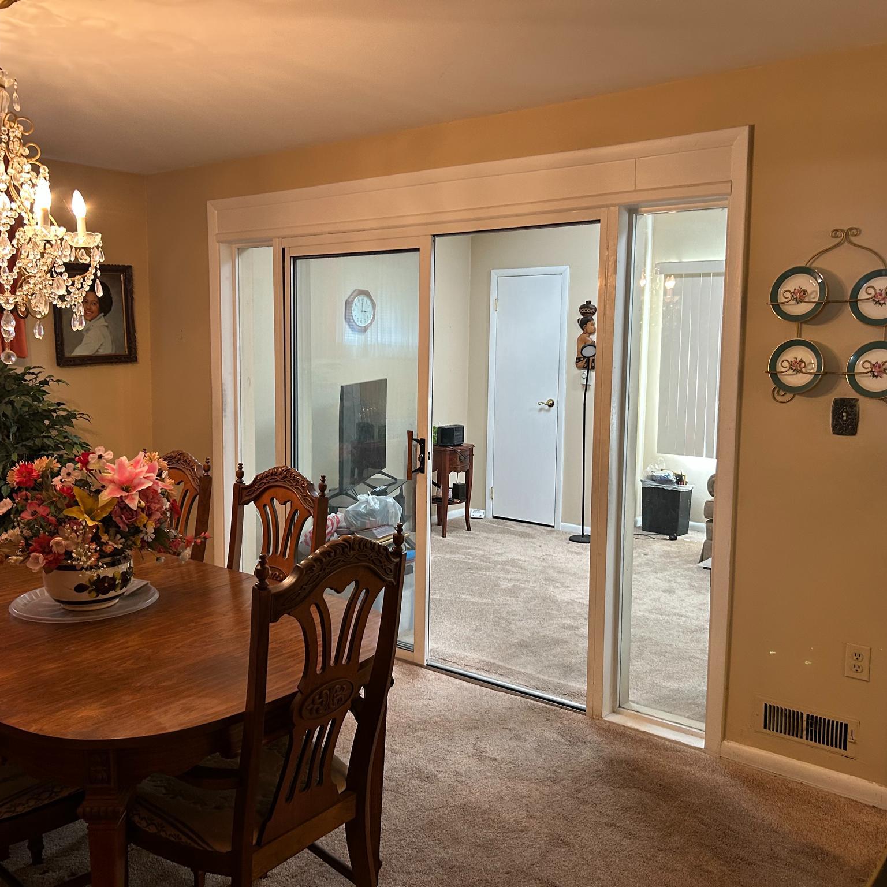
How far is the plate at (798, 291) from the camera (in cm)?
290.7
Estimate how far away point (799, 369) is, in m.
2.92
